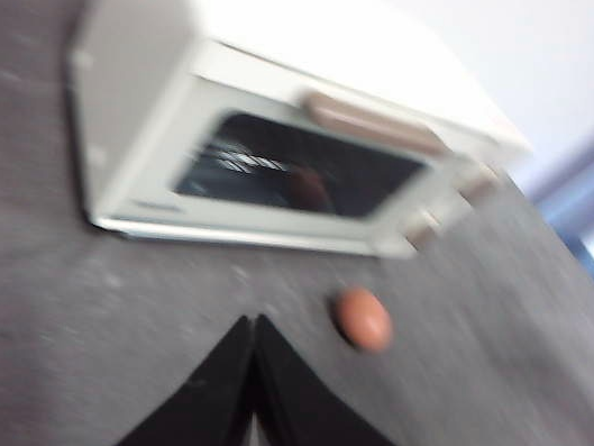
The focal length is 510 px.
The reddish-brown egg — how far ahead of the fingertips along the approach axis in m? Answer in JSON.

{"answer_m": 0.302}

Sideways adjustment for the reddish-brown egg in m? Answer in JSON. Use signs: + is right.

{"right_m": 0.101}

